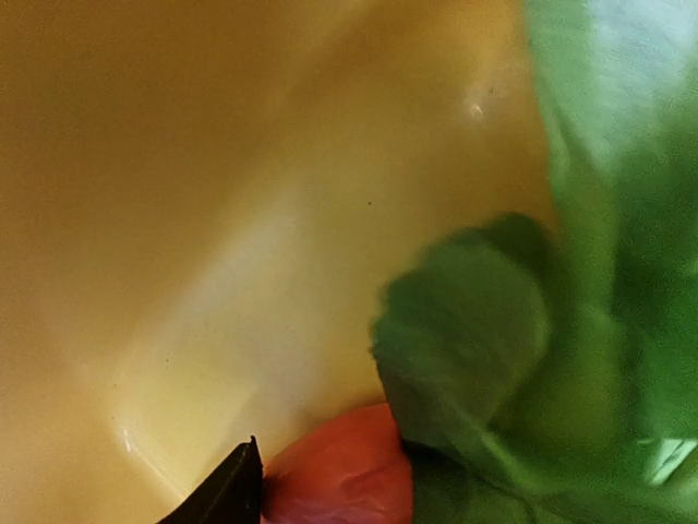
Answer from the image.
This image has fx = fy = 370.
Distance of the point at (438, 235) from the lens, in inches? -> 3.3 inches
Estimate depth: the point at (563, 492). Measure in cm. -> 8.7 centimetres
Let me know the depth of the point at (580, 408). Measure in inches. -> 3.3 inches
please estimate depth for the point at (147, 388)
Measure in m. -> 0.144 metres
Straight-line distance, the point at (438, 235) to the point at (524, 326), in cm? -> 3.2 centimetres
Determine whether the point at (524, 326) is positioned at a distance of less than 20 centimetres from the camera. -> yep
